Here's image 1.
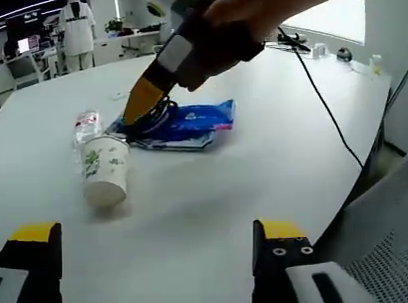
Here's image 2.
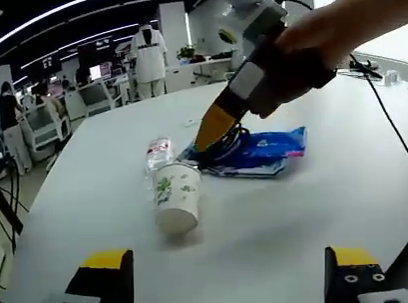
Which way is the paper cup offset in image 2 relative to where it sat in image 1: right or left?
right
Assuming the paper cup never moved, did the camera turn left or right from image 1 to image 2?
left
